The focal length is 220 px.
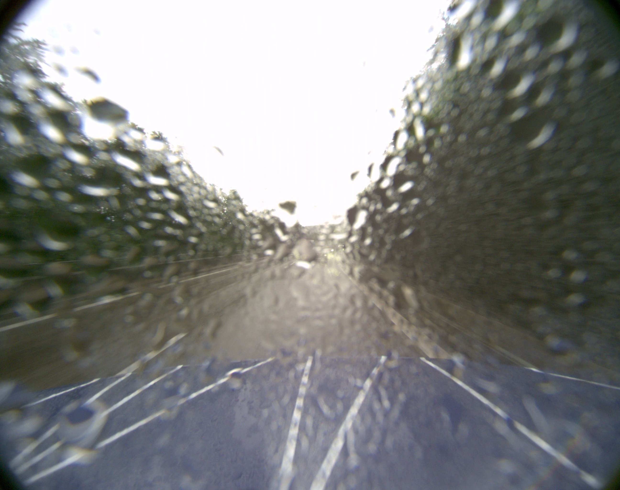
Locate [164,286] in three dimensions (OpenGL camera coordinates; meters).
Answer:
(-6.64, -1.75, -9.86)

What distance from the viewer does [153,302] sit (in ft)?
23.4

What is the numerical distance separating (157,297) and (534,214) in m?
10.2

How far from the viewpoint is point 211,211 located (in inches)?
1263

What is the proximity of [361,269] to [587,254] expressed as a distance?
34.0ft

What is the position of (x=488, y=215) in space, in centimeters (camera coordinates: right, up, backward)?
(359, 64, -441)

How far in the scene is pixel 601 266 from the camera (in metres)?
2.52

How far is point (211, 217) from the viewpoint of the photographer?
30740 mm

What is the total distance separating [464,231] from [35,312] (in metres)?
10.9

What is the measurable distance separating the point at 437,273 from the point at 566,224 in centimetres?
285

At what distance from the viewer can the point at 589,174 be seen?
2.78m

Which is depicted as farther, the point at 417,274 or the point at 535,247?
the point at 417,274

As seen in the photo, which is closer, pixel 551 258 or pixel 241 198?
pixel 551 258

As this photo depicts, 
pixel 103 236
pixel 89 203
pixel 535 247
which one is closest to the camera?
pixel 535 247

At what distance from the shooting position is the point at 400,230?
366 inches

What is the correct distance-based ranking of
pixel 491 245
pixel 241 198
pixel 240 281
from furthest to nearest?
pixel 241 198
pixel 240 281
pixel 491 245

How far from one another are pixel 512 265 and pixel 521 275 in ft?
0.66

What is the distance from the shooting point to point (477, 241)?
4.53 metres

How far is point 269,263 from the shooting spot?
67.6 feet

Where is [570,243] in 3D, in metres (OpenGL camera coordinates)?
(3.45, 0.05, -2.89)

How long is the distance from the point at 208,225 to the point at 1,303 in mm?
26765

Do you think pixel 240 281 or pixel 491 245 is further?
pixel 240 281

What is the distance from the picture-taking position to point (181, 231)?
25.7m
